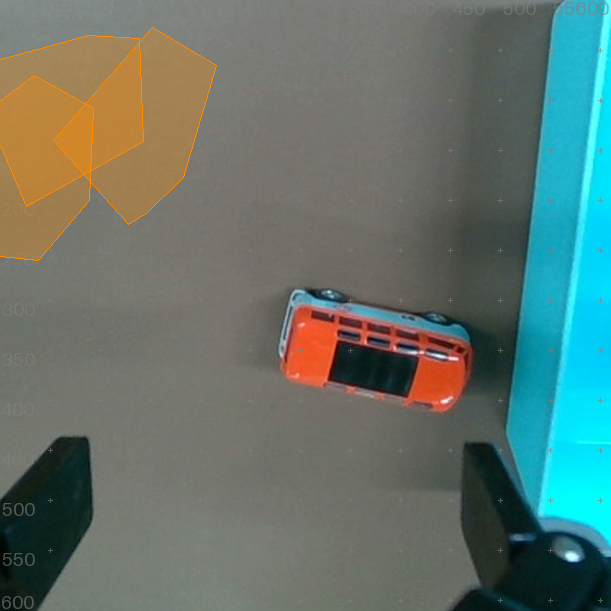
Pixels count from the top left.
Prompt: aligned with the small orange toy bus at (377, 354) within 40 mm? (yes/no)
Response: No.

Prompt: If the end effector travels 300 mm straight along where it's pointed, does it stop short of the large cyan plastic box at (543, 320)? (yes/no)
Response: No.

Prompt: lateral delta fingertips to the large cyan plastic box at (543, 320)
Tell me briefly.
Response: Should be 141 mm to the right.

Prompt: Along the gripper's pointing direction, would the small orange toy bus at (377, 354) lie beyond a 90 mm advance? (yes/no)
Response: Yes.

